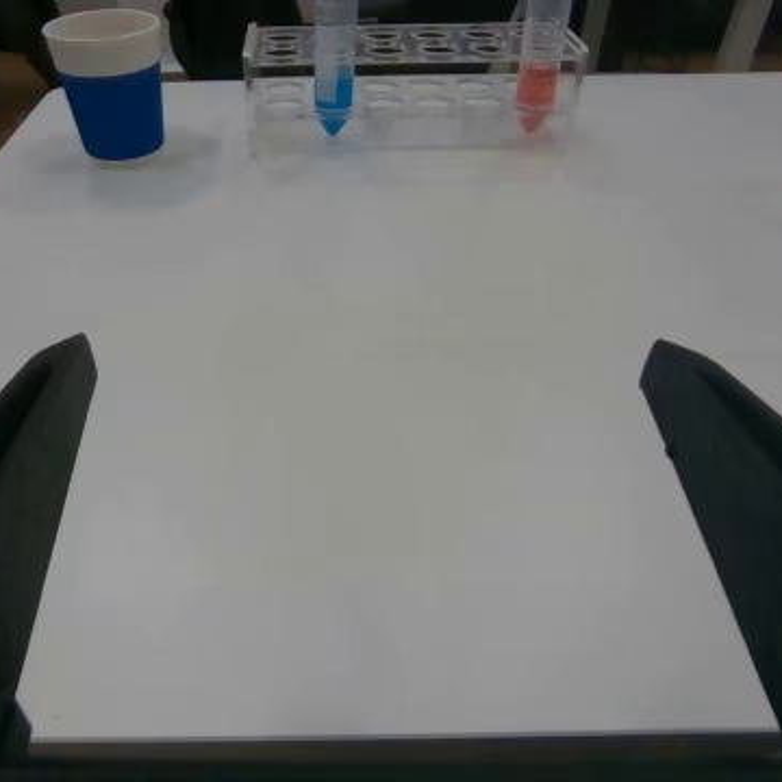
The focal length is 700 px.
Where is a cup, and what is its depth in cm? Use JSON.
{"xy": [101, 42], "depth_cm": 44.0}
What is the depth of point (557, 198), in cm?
46.3
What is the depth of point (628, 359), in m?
0.342
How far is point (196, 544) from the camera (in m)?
0.266
